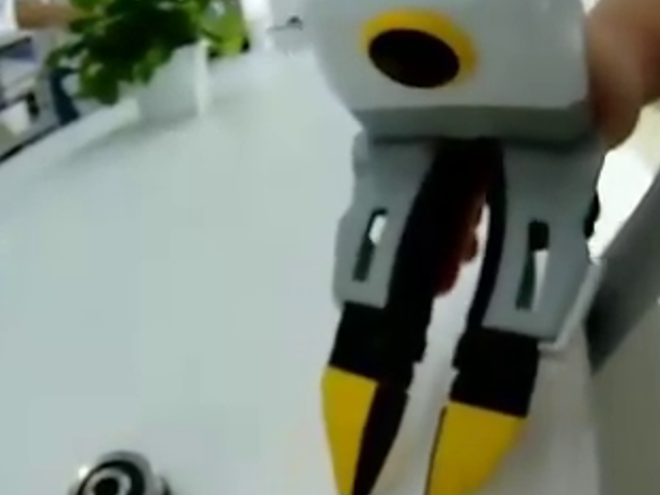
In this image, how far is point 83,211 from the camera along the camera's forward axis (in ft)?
1.462

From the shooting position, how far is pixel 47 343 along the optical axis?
248 millimetres

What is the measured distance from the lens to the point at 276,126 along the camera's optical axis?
0.591 m

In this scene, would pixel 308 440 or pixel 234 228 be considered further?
pixel 234 228

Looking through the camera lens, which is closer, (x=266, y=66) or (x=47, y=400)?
(x=47, y=400)

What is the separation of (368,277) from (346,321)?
16 millimetres

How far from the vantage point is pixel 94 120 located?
42.13 inches

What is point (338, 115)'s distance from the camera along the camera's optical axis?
0.593 metres

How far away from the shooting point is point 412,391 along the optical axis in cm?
18.3

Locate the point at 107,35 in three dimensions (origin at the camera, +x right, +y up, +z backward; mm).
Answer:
(-365, 372, -633)

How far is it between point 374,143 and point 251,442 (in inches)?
4.91

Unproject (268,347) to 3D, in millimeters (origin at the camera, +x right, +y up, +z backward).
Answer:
(-31, -49, -218)

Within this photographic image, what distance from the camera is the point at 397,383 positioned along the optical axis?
14.0 centimetres

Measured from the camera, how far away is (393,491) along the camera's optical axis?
143 millimetres

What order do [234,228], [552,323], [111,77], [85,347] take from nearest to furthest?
1. [552,323]
2. [85,347]
3. [234,228]
4. [111,77]

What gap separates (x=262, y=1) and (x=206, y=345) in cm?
478.8

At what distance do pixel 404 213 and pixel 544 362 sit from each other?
0.107m

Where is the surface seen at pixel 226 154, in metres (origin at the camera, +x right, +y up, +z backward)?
(-0.120, 0.112, -0.515)

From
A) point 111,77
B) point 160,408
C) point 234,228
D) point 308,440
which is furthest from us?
point 111,77

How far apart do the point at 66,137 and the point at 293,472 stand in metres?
1.076

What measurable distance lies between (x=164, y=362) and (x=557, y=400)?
0.626ft

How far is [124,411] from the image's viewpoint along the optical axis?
0.192m

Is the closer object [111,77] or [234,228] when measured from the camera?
[234,228]
